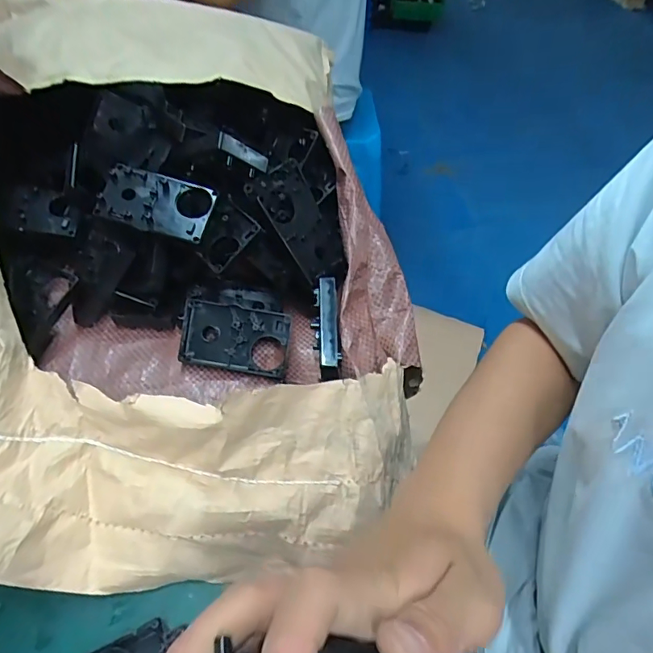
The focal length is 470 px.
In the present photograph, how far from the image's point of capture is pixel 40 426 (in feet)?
1.179

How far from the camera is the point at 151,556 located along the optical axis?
337 mm

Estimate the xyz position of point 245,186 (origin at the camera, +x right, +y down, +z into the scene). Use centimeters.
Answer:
(-8.0, -13.8, 46.7)

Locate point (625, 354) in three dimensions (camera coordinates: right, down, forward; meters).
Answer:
(0.168, 0.016, 0.266)

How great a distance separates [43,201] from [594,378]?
53.1 centimetres

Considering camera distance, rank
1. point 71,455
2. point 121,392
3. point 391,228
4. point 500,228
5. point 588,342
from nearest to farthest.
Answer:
point 588,342, point 71,455, point 121,392, point 500,228, point 391,228

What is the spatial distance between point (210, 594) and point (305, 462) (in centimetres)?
11.8

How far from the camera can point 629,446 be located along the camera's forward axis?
241 mm

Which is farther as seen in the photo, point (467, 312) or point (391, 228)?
point (391, 228)

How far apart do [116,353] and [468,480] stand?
0.349 m

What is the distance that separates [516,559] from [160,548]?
0.998ft

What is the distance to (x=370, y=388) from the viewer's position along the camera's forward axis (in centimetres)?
38.6

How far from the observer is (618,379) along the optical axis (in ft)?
0.867

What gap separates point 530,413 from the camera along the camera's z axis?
0.350 m

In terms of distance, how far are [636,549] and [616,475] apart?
3.9cm

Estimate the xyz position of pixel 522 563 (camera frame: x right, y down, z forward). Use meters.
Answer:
(0.173, 0.209, 0.417)

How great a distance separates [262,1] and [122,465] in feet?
2.708

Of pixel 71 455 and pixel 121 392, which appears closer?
pixel 71 455

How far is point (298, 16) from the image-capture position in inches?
35.85

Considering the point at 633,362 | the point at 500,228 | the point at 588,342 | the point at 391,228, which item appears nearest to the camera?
the point at 633,362

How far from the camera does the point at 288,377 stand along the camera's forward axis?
18.08 inches

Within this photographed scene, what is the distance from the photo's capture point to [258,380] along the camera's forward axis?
45.5 centimetres

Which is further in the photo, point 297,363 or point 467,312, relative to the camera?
point 467,312
